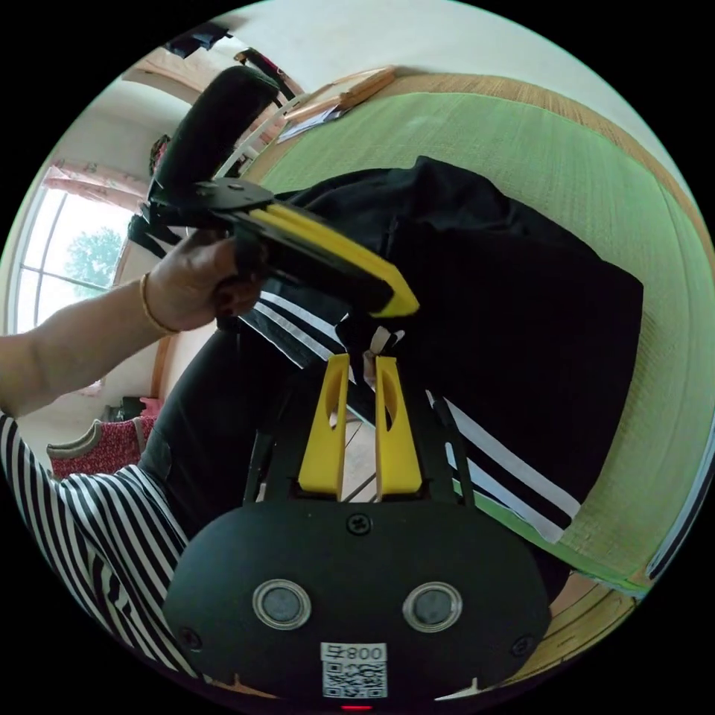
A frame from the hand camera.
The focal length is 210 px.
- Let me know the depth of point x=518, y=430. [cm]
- Maybe 12.4 centimeters.
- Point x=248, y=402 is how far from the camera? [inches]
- Somewhere near 10.6 inches.
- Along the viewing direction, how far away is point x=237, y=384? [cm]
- Its depth is about 26.7 centimeters.
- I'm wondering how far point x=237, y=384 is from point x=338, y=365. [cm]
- I'd say 23.1 centimeters.
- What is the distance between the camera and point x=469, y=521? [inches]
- Maybe 1.7 inches.
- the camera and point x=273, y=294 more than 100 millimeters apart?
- yep
